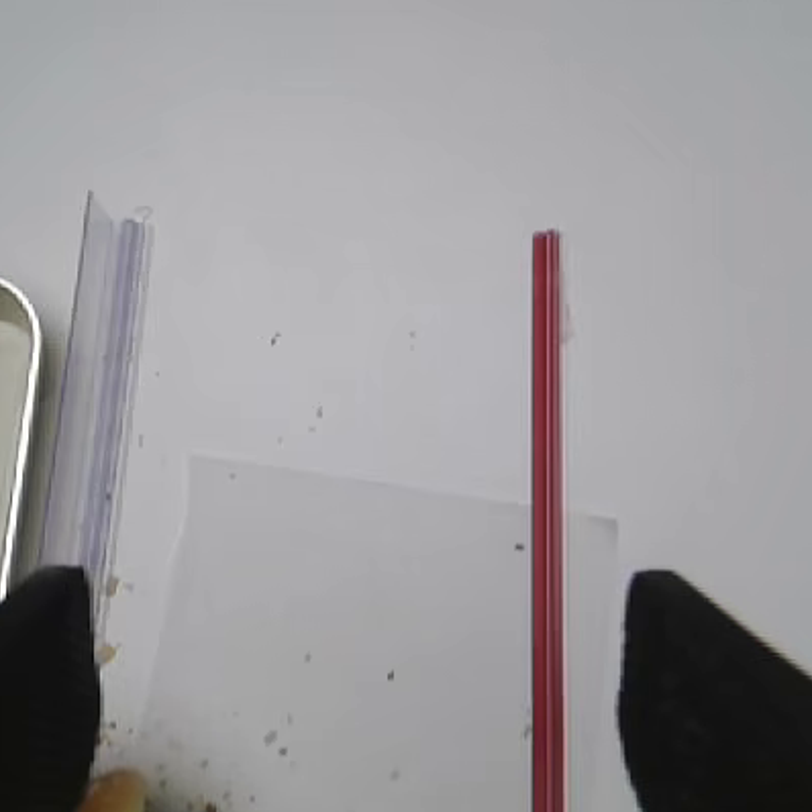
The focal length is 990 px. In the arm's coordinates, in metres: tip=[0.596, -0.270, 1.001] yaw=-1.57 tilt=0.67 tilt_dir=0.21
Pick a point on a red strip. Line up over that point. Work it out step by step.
Red strip: pixel (547, 298)
Going straight down, the gripper lands at: (466, 652)
Gap right in the picture ≈ 0.034 m
Gap up in the picture ≈ 0.128 m
Picture right, in the arm's axes = (cos(yaw), sin(yaw)) = (cos(-1.57), sin(-1.57)) = (0.001, -1.000)
Picture up, in the arm's axes = (-sin(yaw), cos(yaw)) = (1.000, 0.001)
Move = gap right · picture right + gap up · picture up = 0.034 · (0.001, -1.000) + 0.128 · (1.000, 0.001) = (0.128, -0.034) m
New position = tip + move = (0.596, -0.270) + (0.128, -0.034) = (0.724, -0.304) m
Length of the move = √(0.128² + (-0.034)²) = 0.132 m
Lined up before the move (within 0.02 m)? 0.132 ≥ 0.02, so no
